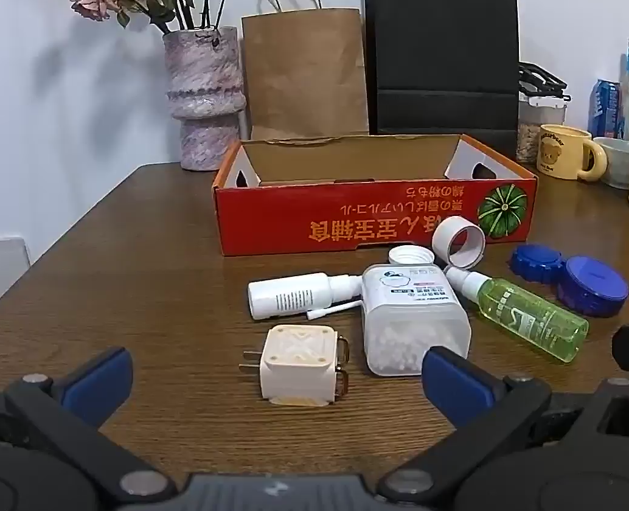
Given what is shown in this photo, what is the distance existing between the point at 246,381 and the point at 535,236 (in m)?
0.371

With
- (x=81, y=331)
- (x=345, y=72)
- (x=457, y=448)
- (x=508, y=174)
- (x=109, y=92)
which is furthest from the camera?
(x=109, y=92)

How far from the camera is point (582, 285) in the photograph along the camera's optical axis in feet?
1.079

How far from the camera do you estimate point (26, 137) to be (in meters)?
0.815

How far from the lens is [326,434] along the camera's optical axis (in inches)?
9.58

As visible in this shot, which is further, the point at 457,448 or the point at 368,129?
the point at 368,129

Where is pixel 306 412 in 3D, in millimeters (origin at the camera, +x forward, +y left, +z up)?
(260, 4, -93)

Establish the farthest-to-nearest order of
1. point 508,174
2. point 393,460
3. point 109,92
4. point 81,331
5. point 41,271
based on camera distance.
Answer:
1. point 109,92
2. point 508,174
3. point 41,271
4. point 81,331
5. point 393,460

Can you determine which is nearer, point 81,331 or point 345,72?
point 81,331

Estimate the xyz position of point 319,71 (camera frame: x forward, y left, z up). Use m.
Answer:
(0.730, -0.011, 0.312)

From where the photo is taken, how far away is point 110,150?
84.2 cm

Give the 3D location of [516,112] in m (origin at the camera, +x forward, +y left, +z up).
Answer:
(0.715, -0.358, 0.245)

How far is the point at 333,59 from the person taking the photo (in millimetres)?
723

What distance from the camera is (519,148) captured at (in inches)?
29.91

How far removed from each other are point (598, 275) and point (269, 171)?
1.506 ft

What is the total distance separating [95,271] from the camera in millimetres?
428

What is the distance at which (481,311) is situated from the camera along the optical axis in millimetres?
335

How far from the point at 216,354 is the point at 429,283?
0.514ft

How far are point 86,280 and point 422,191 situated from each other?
34.1 centimetres

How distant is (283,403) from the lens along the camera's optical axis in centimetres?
26.3

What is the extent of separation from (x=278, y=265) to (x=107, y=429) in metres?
0.234

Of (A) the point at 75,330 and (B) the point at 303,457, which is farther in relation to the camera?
(A) the point at 75,330

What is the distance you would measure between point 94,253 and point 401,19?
579 mm
